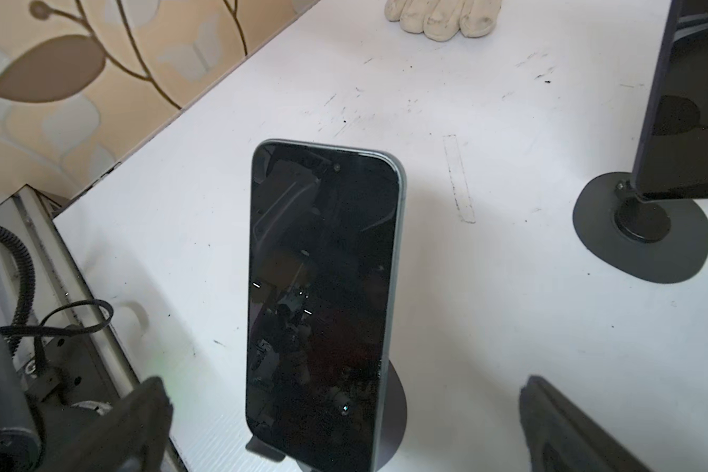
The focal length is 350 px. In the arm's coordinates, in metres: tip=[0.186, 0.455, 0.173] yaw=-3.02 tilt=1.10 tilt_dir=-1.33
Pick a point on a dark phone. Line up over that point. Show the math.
Dark phone: pixel (319, 304)
Spot straight below the gripper: (379, 429)
Error right in the picture ≈ -0.020 m
Error up in the picture ≈ 0.042 m
Picture right, in the arm's axes = (cos(yaw), sin(yaw)) = (cos(-3.02), sin(-3.02)) = (-0.993, -0.121)
Picture up, in the arm's axes = (-sin(yaw), cos(yaw)) = (0.121, -0.993)
Move = error right × picture right + error up × picture up = -0.020 × (-0.993, -0.121) + 0.042 × (0.121, -0.993) = (0.025, -0.039) m
New position = tip + move = (0.186, 0.455) + (0.025, -0.039) = (0.211, 0.416) m
Distance to move = √(0.025² + (-0.039)²) = 0.046 m
Lined up before the move (within 0.02 m)? 0.046 ≥ 0.02, so no
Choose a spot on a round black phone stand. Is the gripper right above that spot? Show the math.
Round black phone stand: pixel (399, 412)
Spot straight below the gripper: (379, 429)
Error right in the picture ≈ 0.004 m
Error up in the picture ≈ 0.015 m
Picture right, in the arm's axes = (cos(yaw), sin(yaw)) = (cos(-3.02), sin(-3.02)) = (-0.993, -0.121)
Picture up, in the arm's axes = (-sin(yaw), cos(yaw)) = (0.121, -0.993)
Move = error right × picture right + error up × picture up = 0.004 × (-0.993, -0.121) + 0.015 × (0.121, -0.993) = (-0.002, -0.015) m
New position = tip + move = (0.186, 0.455) + (-0.002, -0.015) = (0.184, 0.440) m
Distance to move = √((-0.002)² + (-0.015)²) = 0.015 m
Lined up (within 0.02 m)? 0.015 < 0.02, so yes
